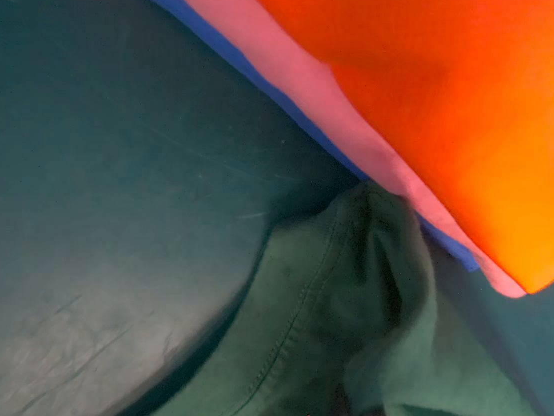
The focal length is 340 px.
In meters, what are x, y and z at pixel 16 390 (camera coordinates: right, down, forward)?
(-0.090, 0.060, 0.151)

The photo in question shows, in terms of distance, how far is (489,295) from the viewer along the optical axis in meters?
0.174

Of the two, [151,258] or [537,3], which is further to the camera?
[151,258]

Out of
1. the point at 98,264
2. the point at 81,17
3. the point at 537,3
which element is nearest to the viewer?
the point at 537,3

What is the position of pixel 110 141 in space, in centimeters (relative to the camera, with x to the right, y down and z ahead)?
(-5.6, -2.3, 13.4)

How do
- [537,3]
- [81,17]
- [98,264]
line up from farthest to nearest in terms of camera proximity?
[98,264]
[81,17]
[537,3]

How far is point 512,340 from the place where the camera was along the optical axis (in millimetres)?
184

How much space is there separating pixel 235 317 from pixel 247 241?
31 millimetres

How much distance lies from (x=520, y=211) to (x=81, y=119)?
14.8 cm

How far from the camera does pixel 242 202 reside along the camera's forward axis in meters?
0.144

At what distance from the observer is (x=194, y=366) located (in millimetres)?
158

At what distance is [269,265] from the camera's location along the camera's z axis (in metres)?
0.151

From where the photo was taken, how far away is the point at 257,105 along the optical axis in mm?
135

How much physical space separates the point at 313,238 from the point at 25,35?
0.116 meters

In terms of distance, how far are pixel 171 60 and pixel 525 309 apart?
0.726 ft

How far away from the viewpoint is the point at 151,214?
0.142 meters

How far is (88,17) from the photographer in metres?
0.123

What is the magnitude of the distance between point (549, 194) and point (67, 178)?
16.0 centimetres

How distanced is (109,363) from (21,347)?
0.028 meters

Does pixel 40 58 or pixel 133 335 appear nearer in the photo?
pixel 40 58

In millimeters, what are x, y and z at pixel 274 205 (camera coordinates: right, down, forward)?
(0, -1, 146)

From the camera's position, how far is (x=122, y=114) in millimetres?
132
